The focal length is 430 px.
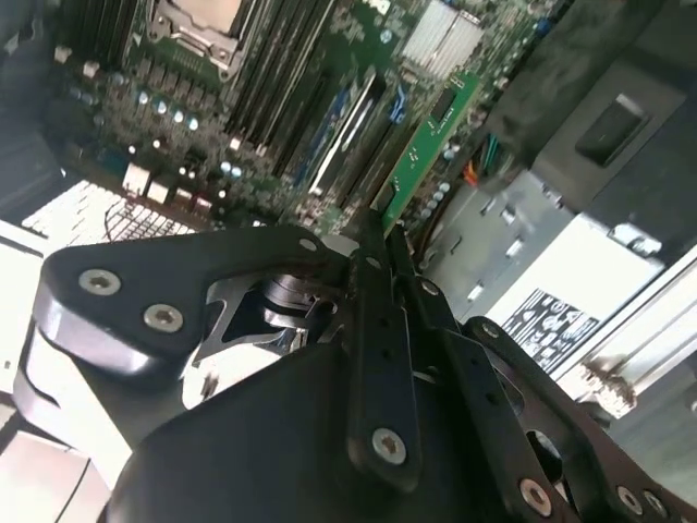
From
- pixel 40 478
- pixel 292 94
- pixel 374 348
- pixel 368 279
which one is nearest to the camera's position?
pixel 374 348

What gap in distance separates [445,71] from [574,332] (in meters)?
0.202

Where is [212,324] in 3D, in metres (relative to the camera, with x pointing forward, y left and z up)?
(0.097, 0.030, -0.015)

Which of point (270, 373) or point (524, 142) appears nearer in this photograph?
point (270, 373)

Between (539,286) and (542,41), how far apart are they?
0.549 ft

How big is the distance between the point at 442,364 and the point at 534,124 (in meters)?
0.207

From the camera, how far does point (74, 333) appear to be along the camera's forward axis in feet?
0.226

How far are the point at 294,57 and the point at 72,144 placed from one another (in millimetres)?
187

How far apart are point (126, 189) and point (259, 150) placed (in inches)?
4.43

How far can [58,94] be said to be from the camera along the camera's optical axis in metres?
0.335

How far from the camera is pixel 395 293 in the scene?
133mm

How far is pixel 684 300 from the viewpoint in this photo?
1.444ft

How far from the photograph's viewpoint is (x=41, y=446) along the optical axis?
1.411 m

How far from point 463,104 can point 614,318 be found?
0.186 m

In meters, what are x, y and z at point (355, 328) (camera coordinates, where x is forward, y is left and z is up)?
(0.090, -0.002, -0.015)

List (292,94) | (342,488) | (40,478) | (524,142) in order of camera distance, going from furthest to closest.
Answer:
(40,478) → (292,94) → (524,142) → (342,488)

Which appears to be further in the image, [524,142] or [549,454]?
[524,142]

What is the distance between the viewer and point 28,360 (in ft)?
0.257

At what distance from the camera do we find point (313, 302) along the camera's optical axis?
0.117 meters

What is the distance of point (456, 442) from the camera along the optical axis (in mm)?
81

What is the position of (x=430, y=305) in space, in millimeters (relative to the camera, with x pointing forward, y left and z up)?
(122, -24, -13)

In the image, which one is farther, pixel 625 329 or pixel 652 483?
pixel 625 329

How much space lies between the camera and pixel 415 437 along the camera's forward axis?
6.9cm
